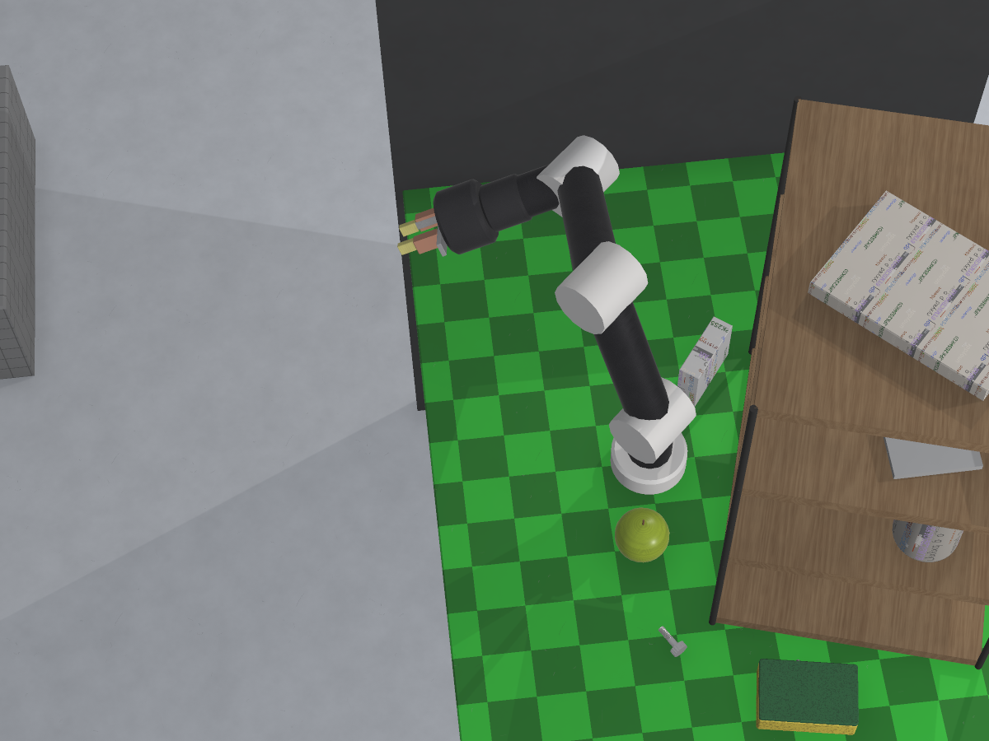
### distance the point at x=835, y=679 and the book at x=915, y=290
The distance is about 0.55m.

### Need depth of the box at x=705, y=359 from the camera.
Roughly 2.53m from the viewpoint.

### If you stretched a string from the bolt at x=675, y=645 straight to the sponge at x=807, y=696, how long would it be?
Just about 0.16m.

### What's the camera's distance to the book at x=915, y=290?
The depth is 2.02m.

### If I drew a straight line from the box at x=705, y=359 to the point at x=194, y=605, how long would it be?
Just about 1.00m.

